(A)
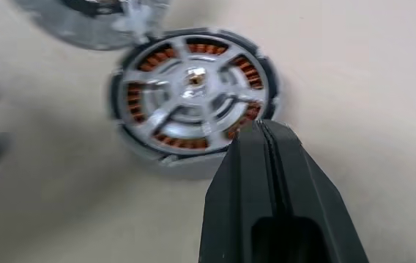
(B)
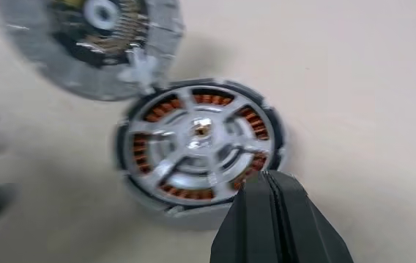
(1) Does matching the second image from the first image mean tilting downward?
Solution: no
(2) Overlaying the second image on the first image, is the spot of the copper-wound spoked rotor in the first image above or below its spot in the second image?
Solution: above
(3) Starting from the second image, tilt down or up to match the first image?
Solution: down
